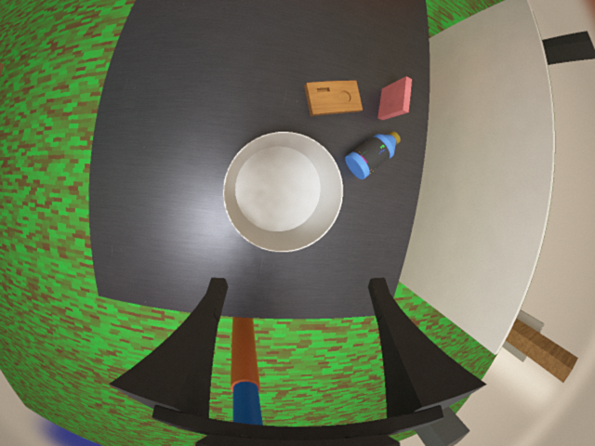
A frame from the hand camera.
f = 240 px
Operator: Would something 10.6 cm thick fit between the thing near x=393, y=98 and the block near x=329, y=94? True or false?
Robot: false
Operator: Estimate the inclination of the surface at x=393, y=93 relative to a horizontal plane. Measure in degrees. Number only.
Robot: 90
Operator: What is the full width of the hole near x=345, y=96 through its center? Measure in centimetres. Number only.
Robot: 2.8
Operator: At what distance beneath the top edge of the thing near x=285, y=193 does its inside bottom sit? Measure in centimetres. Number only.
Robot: 8.5
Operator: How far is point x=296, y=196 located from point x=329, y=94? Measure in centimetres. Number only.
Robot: 23.2
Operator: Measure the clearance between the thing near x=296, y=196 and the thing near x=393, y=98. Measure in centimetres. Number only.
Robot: 18.2
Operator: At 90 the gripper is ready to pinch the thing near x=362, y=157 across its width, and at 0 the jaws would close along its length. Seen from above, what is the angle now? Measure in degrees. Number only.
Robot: 36
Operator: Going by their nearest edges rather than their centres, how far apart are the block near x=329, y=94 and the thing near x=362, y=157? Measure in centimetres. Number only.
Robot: 6.2
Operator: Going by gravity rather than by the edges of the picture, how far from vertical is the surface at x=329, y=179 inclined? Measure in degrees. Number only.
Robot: 11
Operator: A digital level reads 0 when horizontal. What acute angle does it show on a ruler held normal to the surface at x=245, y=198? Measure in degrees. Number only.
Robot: 90
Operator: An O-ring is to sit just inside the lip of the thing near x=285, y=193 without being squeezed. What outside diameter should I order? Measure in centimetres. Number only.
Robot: 20.9
